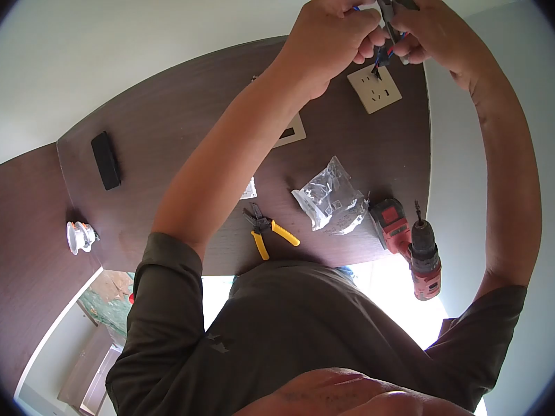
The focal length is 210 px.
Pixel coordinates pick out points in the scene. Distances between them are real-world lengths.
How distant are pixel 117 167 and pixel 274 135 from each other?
507mm

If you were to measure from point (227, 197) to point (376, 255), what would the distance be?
0.466 metres

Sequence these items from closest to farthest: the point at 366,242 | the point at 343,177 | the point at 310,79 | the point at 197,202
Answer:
1. the point at 310,79
2. the point at 197,202
3. the point at 343,177
4. the point at 366,242

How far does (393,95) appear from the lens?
1.081 ft

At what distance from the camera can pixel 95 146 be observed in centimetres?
41.8

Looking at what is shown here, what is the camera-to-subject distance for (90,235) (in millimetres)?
542

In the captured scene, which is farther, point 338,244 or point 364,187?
point 338,244

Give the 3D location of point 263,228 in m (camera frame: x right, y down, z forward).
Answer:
(-0.033, 0.050, 0.511)

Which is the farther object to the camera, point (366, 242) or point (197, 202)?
point (366, 242)

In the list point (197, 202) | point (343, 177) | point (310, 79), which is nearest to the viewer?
point (310, 79)

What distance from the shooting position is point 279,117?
0.177 m

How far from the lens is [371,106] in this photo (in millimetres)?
344

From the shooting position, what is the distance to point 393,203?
1.399 feet

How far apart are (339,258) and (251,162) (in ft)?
1.371

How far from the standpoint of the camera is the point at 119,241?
23.05 inches

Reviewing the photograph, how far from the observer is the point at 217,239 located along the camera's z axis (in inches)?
21.71

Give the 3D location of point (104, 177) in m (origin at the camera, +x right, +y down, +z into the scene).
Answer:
(-0.495, -0.082, 0.454)

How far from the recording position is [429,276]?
25.8 centimetres

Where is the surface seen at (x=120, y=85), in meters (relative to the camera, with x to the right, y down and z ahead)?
(-0.432, -0.332, 0.390)

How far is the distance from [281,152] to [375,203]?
9.83 inches

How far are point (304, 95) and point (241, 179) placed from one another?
0.105 meters

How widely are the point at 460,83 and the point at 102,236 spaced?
0.981m
